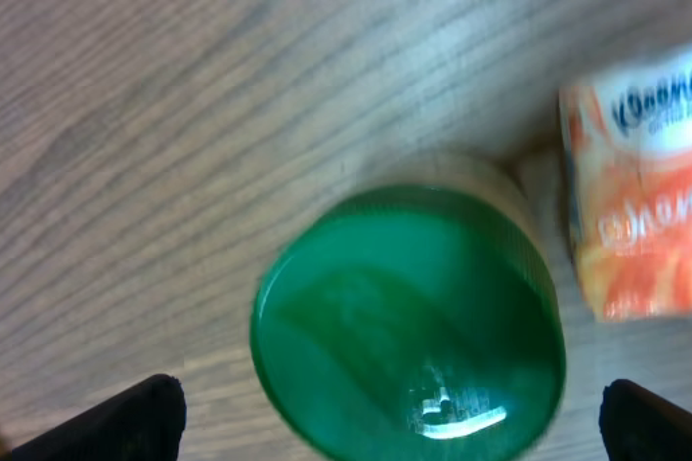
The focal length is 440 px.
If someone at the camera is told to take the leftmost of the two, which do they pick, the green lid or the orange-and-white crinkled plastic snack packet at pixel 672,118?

the green lid

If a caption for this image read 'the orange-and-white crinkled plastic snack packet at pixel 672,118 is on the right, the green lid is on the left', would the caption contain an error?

no

